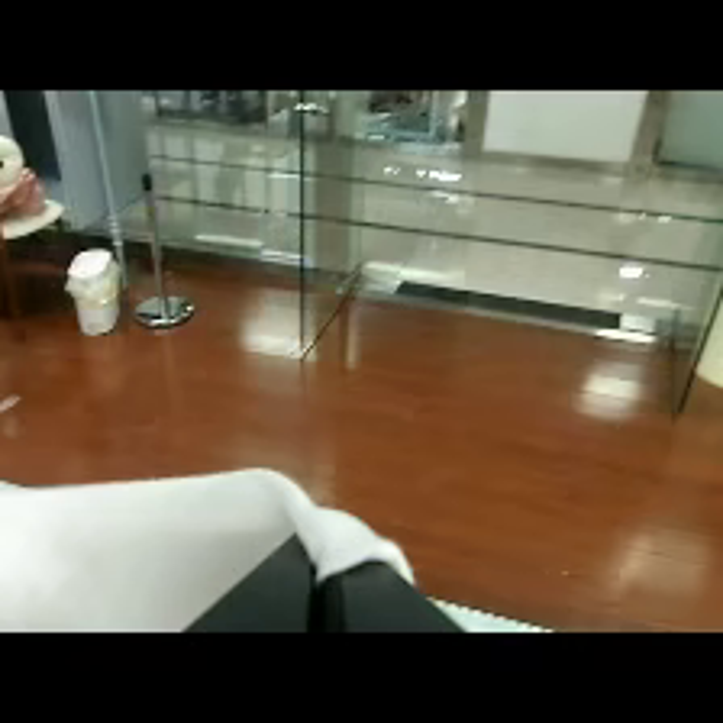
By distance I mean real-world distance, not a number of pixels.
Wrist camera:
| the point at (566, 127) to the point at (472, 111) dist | 32.2 cm |
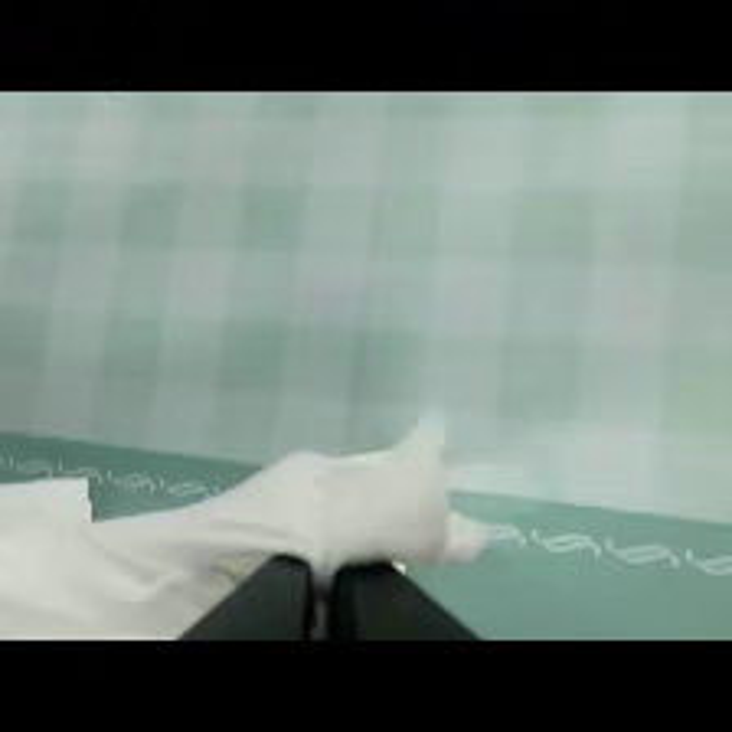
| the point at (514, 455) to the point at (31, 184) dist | 35.9 cm |
